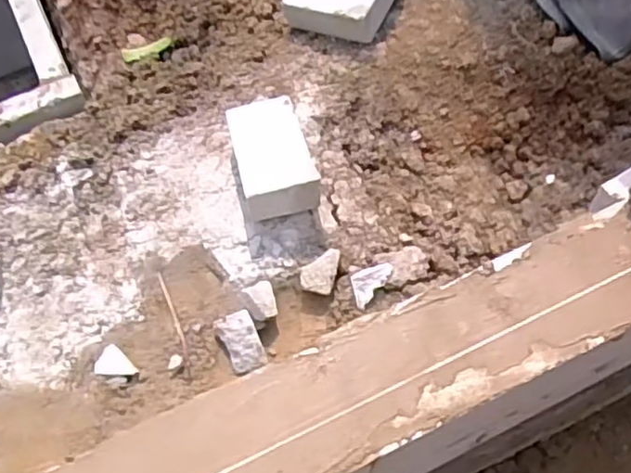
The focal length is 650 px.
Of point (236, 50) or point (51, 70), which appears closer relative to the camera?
point (236, 50)

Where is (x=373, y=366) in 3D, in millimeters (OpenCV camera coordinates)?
(45, 102, 514)

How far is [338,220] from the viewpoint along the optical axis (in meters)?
1.057

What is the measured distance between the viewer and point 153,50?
139.4cm

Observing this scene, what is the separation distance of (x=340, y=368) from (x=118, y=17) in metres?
1.262

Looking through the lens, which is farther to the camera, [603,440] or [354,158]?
[354,158]

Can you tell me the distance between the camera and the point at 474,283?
1.777ft

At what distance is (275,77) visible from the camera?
4.006 ft

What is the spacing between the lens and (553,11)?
1.282 m

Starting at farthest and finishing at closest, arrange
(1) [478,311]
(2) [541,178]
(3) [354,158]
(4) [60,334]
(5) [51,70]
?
1. (5) [51,70]
2. (2) [541,178]
3. (3) [354,158]
4. (4) [60,334]
5. (1) [478,311]

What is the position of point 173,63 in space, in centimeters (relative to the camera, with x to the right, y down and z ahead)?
(-29.5, -35.8, 134.2)

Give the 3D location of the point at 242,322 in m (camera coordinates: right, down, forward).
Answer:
(-0.106, 0.125, 0.954)

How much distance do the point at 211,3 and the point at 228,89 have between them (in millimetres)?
249

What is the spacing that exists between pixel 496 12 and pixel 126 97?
0.748m

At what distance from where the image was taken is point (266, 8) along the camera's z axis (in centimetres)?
133.3

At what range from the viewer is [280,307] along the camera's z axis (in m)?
1.009

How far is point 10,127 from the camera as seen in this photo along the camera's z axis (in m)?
1.517

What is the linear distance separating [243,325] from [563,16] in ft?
2.890

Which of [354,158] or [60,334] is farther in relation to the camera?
[354,158]

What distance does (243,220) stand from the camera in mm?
1036

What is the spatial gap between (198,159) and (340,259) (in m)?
0.317

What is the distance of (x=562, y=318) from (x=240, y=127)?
646 millimetres

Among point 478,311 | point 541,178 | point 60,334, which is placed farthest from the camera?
point 541,178
